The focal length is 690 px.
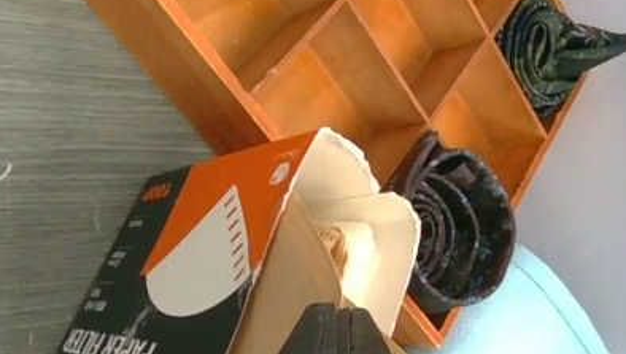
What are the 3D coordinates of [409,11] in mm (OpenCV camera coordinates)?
(62, -104, 447)

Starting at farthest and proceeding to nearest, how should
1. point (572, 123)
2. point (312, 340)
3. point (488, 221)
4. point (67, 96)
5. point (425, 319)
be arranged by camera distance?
point (572, 123) → point (488, 221) → point (425, 319) → point (67, 96) → point (312, 340)

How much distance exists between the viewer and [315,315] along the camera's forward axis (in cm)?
13.6

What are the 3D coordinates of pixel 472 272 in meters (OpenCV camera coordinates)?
(0.092, 0.055, 0.387)

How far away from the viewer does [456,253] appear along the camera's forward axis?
0.397 m

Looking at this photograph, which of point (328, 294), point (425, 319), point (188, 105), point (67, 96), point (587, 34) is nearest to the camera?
point (328, 294)

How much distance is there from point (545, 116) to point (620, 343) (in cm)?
17.2

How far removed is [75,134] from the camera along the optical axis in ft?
1.008

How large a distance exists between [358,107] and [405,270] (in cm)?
18.3

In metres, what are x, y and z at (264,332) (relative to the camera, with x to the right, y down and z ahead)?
(-0.014, 0.046, 0.199)

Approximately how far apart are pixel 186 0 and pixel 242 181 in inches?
5.38

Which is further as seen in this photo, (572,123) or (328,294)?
(572,123)

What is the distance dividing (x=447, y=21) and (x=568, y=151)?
0.502 ft

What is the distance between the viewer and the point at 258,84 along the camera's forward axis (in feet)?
1.041

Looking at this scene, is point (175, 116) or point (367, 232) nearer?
point (367, 232)

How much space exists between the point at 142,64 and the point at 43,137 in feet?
0.191

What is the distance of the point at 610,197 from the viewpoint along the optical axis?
0.484 metres

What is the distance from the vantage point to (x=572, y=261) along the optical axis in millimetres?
505

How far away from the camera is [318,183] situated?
23.8cm

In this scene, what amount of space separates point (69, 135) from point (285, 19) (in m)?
0.136

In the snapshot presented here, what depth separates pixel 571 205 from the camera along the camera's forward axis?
50.7 cm

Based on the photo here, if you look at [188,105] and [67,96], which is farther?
[188,105]

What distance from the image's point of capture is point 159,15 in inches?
11.49
